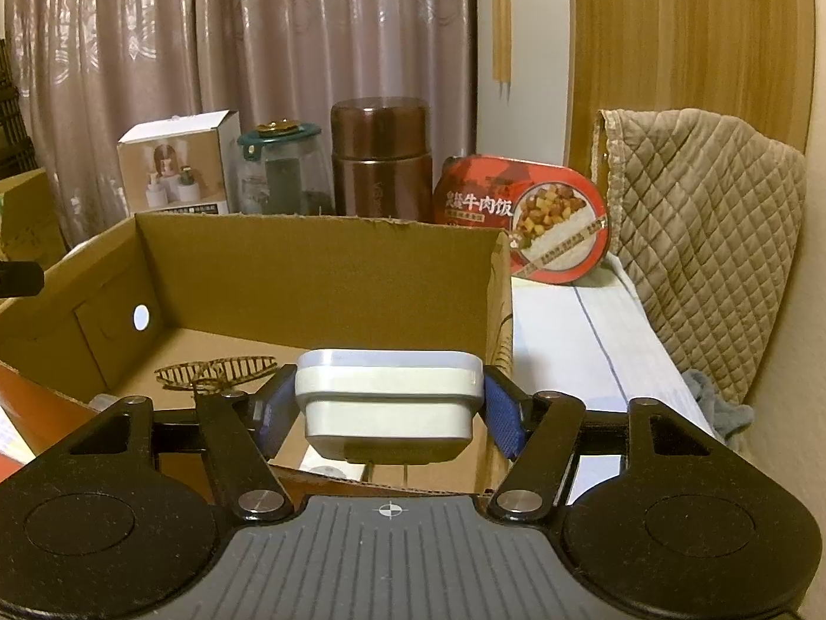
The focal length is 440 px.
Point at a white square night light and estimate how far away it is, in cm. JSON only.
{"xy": [387, 406], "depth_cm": 11.4}
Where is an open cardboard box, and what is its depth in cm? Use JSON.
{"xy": [319, 221], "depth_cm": 32.3}
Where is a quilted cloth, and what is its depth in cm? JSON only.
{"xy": [704, 238], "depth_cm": 51.6}
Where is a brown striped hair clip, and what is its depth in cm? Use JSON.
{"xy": [214, 370], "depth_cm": 35.8}
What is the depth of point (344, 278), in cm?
34.0
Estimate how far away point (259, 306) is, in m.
0.373
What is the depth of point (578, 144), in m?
0.535
